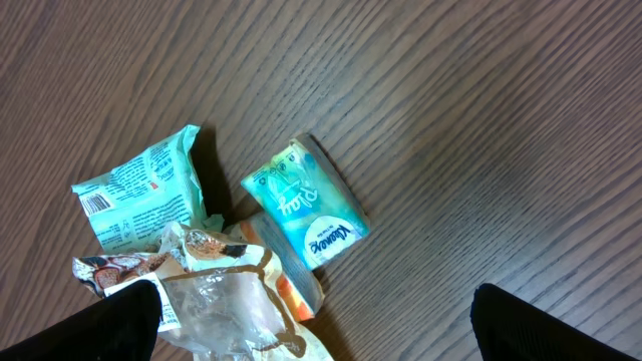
> If the image were wrongly displayed as its mirror image, which way would one look from the teal tissue pack @ (305, 217) to find the teal packet @ (135, 191), right or left?
A) right B) left
A)
> Which half of the photo would a careless crop have to discard to lose the teal packet @ (135, 191), right or left?
A) right B) left
B)
